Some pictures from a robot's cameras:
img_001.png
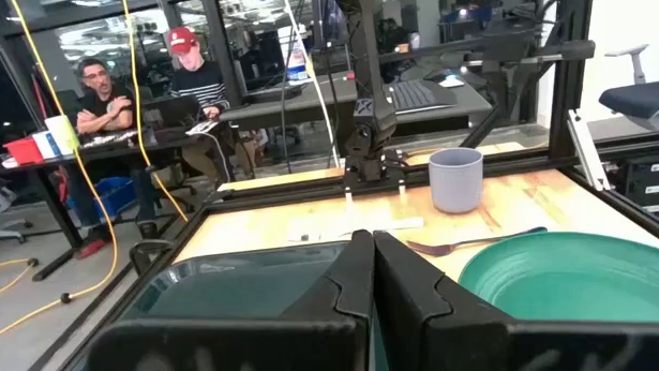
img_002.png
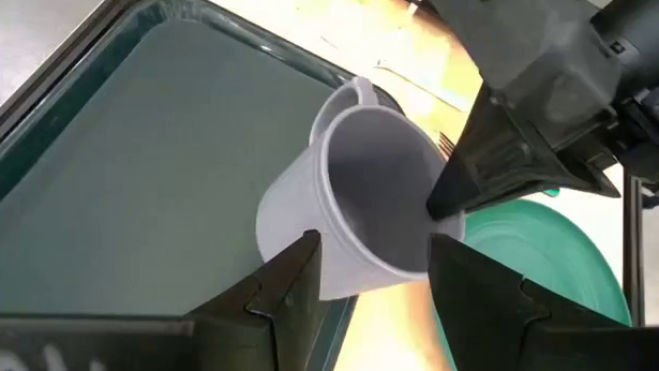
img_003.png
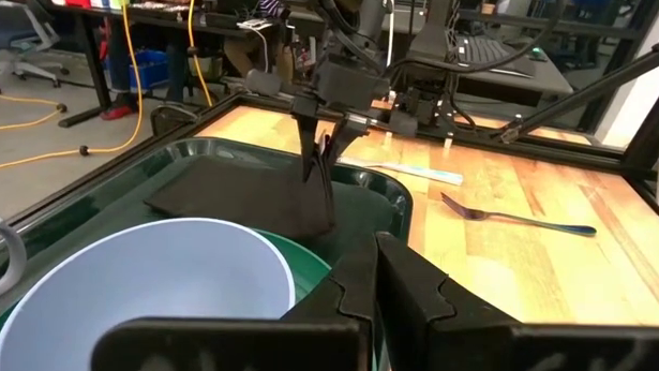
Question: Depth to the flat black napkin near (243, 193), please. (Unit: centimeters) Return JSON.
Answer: {"result_cm": 44}

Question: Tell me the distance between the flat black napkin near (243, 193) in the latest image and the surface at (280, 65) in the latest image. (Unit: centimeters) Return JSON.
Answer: {"result_cm": 189}

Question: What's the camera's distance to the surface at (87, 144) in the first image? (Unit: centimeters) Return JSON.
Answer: {"result_cm": 211}

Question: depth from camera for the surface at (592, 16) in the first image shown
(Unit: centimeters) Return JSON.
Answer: {"result_cm": 56}

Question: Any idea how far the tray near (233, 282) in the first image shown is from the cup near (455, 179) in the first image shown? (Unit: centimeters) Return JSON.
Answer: {"result_cm": 38}

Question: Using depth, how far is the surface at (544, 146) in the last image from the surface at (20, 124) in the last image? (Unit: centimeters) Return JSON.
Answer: {"result_cm": 298}

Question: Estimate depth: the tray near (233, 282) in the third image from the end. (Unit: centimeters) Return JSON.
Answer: {"result_cm": 51}

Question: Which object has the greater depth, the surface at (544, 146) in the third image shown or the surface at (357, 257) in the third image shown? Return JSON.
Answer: {"result": "surface at (544, 146) in the third image shown"}

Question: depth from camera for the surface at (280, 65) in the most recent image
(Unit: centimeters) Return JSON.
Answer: {"result_cm": 216}

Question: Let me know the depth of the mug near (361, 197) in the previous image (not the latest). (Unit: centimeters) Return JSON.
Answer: {"result_cm": 23}

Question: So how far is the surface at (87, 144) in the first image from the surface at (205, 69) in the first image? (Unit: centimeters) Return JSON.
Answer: {"result_cm": 85}

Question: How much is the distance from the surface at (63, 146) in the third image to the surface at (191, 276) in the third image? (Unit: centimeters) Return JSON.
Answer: {"result_cm": 239}

